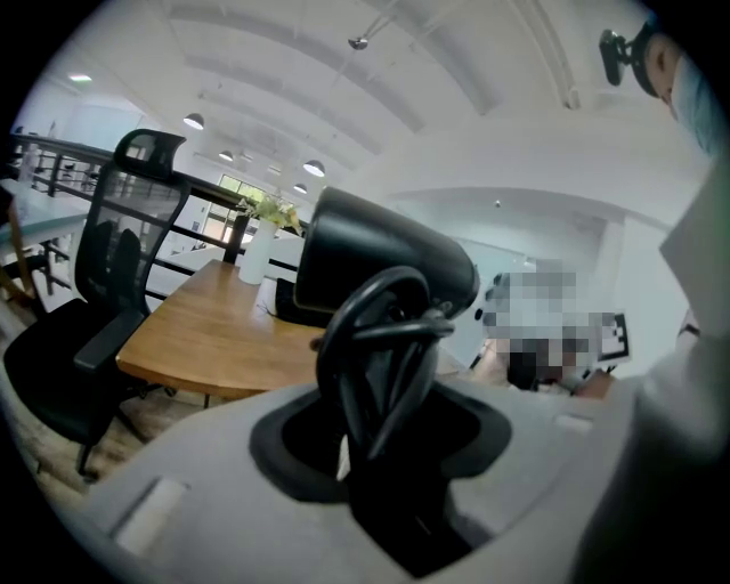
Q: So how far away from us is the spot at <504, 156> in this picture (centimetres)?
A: 130.6 centimetres
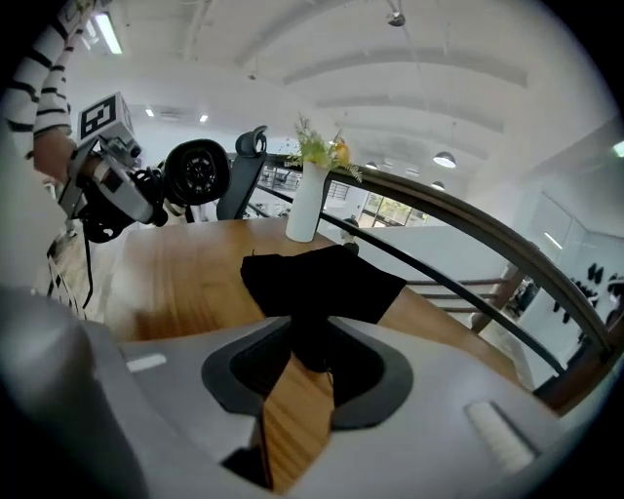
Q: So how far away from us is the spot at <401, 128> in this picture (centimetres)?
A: 321.6 centimetres
